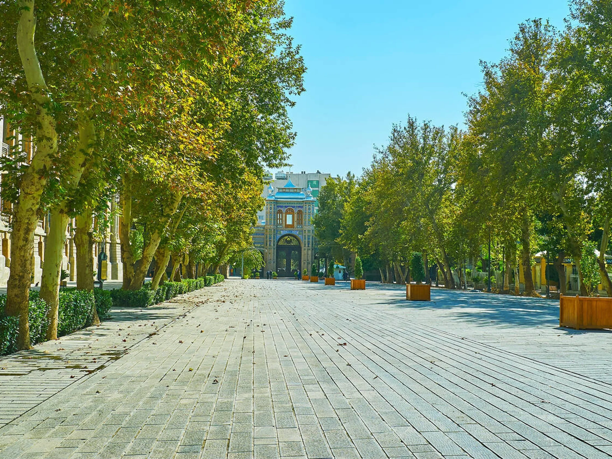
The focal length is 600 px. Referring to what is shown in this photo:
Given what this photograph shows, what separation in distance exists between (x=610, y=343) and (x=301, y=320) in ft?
26.4

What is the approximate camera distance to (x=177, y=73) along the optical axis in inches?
443

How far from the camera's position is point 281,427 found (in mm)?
5266

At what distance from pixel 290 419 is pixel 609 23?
2441cm

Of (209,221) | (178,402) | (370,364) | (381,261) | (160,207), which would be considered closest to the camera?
(178,402)

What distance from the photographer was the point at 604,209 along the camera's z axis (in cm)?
2532

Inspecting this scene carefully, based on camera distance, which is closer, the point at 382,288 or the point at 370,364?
the point at 370,364

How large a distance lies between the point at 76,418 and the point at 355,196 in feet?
196

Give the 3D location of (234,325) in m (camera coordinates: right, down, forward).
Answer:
(-1.83, 2.45, 15.27)

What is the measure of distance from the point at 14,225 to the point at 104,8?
3.94m

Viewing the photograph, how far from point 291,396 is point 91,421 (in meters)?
2.12

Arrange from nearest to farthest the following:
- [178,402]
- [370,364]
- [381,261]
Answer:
[178,402], [370,364], [381,261]

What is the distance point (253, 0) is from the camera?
33.3 feet

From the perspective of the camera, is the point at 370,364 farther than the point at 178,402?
Yes

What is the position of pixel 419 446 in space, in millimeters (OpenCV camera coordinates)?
(886, 1697, 4749)

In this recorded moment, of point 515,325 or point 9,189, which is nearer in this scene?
point 9,189

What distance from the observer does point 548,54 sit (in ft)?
105

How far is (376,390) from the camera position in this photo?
6.98 m

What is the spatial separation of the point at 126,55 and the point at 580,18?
22.2m

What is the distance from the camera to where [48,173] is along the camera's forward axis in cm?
986

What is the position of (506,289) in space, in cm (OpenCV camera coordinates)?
(1306, 392, 3969)

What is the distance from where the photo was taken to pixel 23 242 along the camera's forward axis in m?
10.2

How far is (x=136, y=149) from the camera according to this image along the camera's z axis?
11.9m
